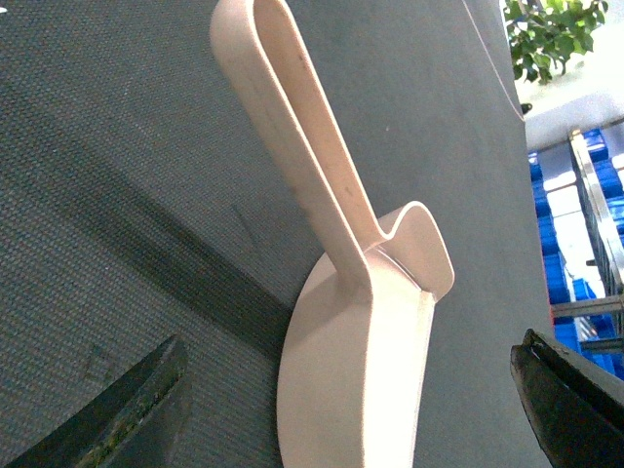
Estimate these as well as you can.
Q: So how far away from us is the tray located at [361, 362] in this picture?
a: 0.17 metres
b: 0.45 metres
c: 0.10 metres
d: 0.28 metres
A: a
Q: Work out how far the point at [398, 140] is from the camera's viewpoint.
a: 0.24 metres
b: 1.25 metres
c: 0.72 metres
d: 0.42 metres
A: d
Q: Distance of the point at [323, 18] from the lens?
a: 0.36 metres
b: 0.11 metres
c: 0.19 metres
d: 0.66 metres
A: a
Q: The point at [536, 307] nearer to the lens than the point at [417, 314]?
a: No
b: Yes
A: a
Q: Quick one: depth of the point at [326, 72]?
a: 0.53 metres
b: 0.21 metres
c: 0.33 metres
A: c
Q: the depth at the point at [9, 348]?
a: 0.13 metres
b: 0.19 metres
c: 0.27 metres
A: a
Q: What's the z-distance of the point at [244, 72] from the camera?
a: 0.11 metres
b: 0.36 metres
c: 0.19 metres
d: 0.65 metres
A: a
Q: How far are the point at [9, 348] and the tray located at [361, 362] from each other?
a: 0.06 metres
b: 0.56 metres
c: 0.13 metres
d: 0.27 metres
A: c
